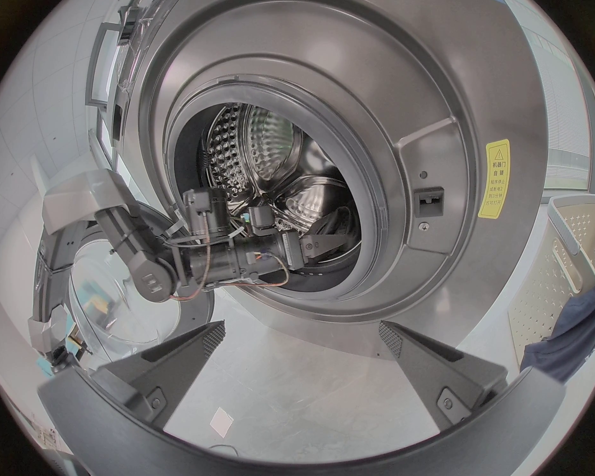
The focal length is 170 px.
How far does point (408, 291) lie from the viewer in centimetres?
15.7

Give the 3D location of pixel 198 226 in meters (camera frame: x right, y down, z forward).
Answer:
(-0.115, -0.013, 0.175)

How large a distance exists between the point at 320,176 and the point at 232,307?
73.1 cm

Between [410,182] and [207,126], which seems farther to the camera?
[207,126]

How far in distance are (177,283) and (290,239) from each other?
15.4 cm

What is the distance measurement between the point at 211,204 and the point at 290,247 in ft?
0.35

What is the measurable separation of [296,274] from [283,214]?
0.915 ft

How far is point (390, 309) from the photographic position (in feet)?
0.63

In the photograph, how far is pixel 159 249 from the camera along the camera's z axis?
167 millimetres

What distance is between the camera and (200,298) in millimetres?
336

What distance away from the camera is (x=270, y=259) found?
0.20 meters

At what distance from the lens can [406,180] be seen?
9.7 cm

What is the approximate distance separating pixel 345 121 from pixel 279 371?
0.63m

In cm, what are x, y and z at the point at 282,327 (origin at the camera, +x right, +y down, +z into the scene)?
(-4.7, 28.3, 48.1)

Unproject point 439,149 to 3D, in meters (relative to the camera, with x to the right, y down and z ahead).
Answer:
(0.085, -0.053, 0.072)

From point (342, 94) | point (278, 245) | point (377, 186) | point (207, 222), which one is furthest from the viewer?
point (278, 245)

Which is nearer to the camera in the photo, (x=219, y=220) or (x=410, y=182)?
(x=410, y=182)

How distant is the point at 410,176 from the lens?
0.09m

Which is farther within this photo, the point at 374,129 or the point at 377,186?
the point at 377,186

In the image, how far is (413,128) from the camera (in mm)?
74

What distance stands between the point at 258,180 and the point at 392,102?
1.687 ft

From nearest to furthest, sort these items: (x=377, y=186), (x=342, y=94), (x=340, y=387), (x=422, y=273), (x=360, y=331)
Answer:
1. (x=342, y=94)
2. (x=377, y=186)
3. (x=422, y=273)
4. (x=360, y=331)
5. (x=340, y=387)

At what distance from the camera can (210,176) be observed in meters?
0.29
